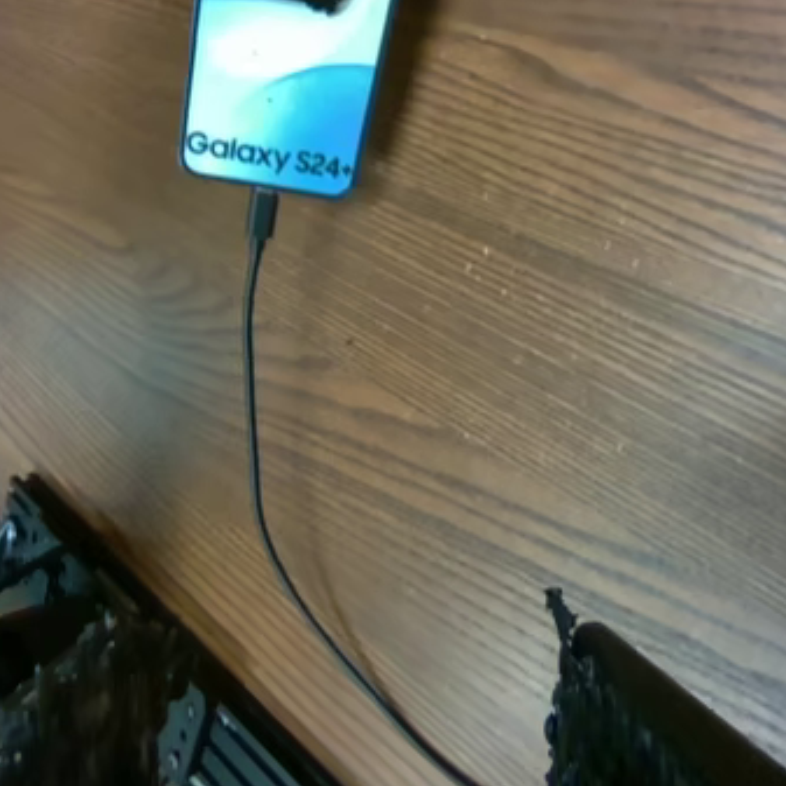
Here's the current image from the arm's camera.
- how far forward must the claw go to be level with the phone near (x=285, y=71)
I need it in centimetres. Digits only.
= 25.6
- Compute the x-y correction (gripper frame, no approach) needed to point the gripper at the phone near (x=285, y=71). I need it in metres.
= left 0.035, up 0.059
